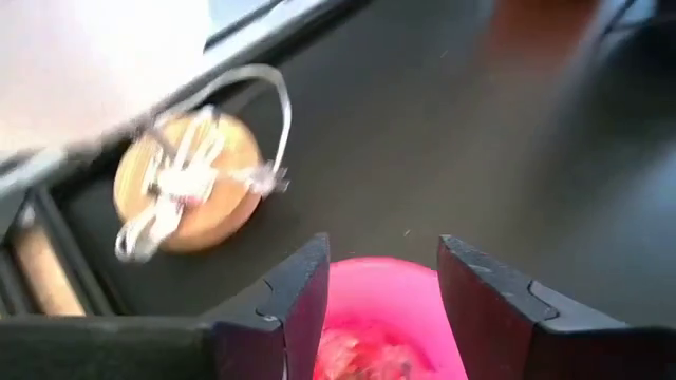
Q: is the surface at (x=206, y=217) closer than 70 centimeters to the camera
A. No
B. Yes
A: B.
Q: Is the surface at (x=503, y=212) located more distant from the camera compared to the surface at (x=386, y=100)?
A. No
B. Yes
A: A.
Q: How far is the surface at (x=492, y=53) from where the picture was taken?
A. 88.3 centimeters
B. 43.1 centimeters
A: B.
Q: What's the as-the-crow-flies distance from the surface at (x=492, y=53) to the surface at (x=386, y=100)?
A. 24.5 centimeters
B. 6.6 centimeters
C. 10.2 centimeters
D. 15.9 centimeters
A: D.
